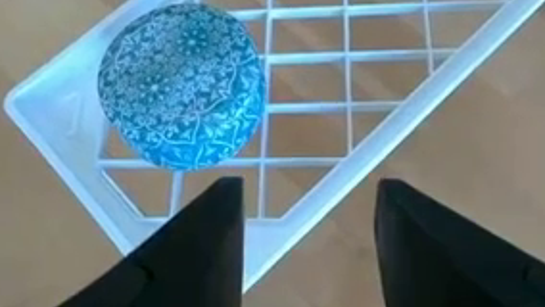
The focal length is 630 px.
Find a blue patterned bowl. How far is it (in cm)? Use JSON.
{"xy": [181, 87], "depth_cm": 22.8}
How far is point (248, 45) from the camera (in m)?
0.236
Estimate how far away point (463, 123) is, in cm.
40.5
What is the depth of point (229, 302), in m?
0.085
